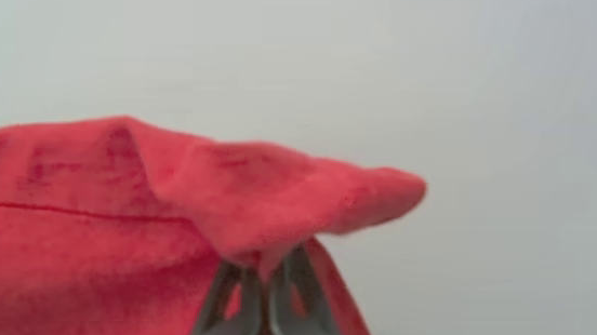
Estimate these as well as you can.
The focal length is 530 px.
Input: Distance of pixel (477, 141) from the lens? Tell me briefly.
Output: Pixel (477, 141) lies at roughly 55.7 centimeters from the camera.
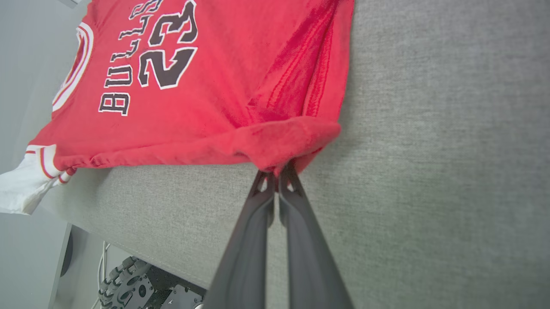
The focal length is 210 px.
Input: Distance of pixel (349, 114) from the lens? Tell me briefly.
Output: Pixel (349, 114) lies at roughly 12.9 centimeters from the camera.
